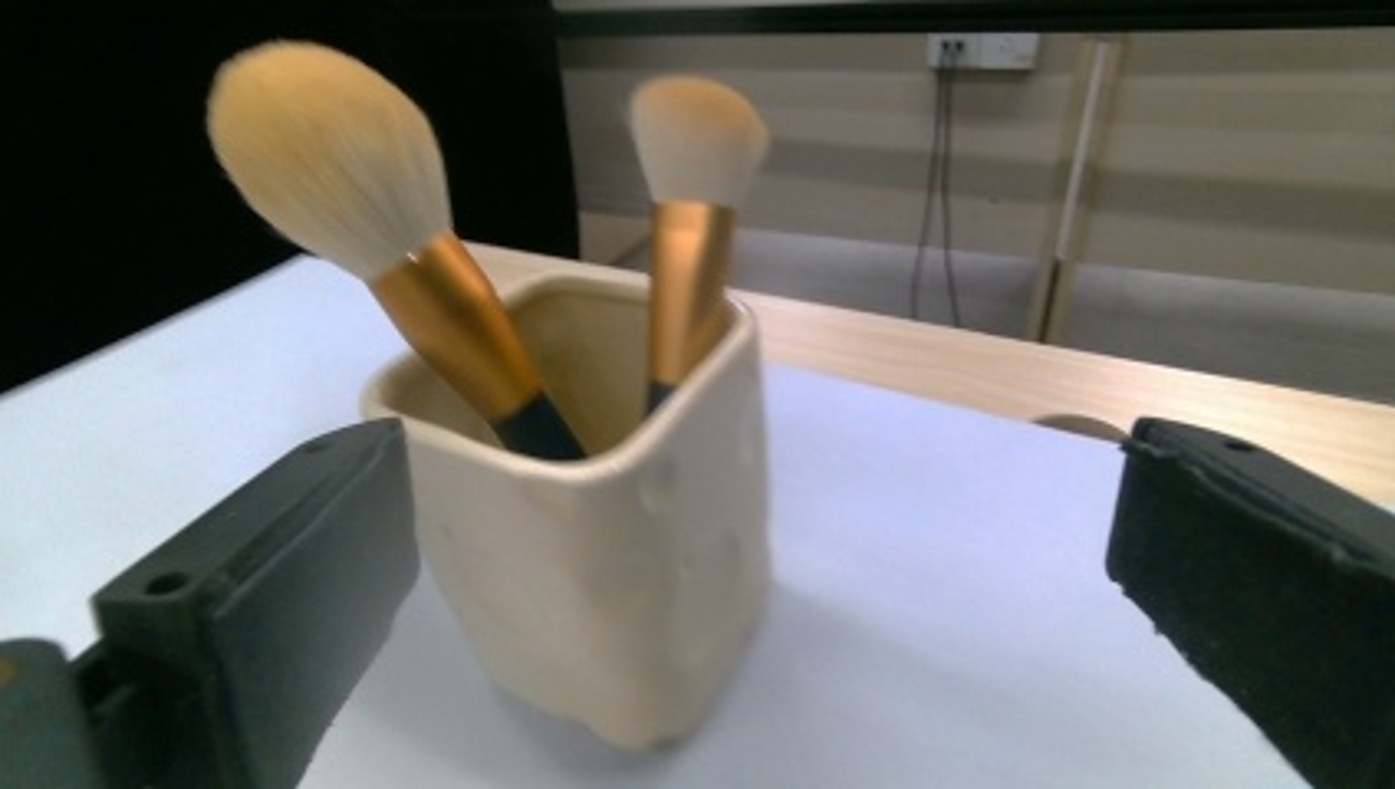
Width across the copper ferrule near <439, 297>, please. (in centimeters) 2.3
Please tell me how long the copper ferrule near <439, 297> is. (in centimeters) 4.5
